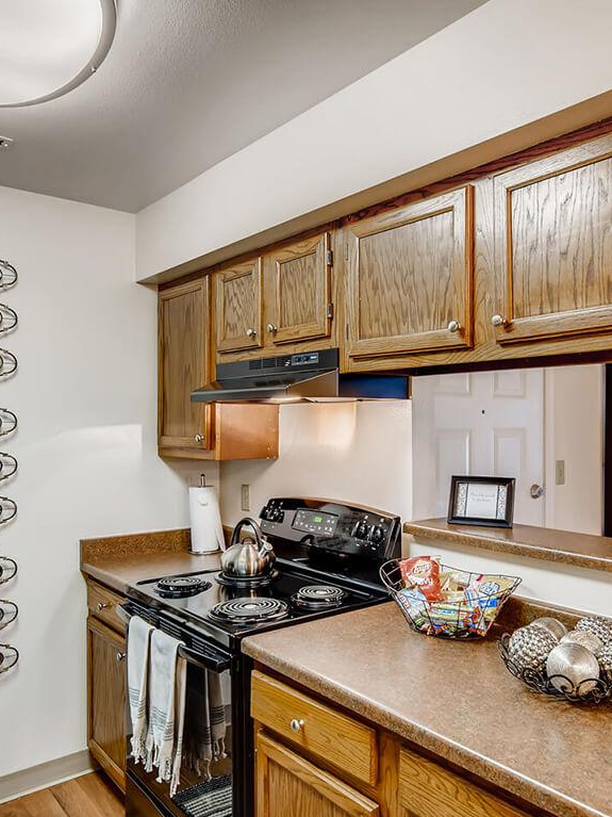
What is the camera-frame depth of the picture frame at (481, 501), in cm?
206.2
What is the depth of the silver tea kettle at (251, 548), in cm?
233.4
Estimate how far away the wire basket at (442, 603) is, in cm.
170.9
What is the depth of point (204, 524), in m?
2.963
